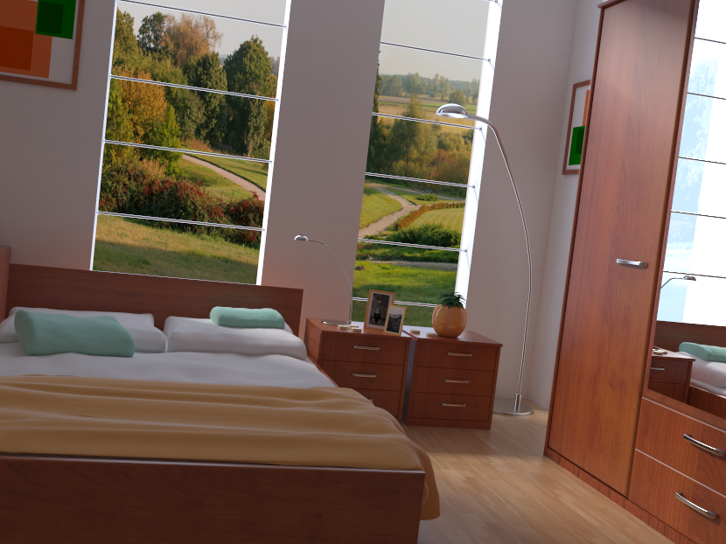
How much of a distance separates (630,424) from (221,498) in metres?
1.66

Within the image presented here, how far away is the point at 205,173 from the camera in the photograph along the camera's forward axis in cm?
609

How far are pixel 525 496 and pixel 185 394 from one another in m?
1.34

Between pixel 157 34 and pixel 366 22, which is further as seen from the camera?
pixel 157 34

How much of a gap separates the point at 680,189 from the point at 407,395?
1.60 m

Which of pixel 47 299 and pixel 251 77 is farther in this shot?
pixel 251 77

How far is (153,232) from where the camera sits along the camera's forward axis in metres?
6.02

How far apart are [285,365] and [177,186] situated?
3.21 m

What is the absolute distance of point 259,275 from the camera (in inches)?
168

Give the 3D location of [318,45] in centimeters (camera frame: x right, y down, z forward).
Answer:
(-24, -122, 414)

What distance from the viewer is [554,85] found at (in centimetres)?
451

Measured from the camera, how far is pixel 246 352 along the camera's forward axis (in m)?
3.36

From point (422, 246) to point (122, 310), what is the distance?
171 centimetres

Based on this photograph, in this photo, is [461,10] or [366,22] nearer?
[366,22]

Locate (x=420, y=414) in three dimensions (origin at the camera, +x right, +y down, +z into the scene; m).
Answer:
(0.27, 0.68, 3.74)

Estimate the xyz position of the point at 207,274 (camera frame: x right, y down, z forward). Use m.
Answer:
(-1.24, 0.02, 6.17)

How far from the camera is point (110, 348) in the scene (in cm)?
301

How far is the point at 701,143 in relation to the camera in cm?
268

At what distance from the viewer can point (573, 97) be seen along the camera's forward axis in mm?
4426

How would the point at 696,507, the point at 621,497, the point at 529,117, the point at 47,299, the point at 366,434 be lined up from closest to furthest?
the point at 366,434 → the point at 696,507 → the point at 621,497 → the point at 47,299 → the point at 529,117

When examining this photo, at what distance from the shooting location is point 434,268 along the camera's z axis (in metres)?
6.34

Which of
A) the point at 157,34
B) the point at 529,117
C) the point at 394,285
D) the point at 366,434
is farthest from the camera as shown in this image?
the point at 394,285

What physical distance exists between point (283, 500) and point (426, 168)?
456 centimetres
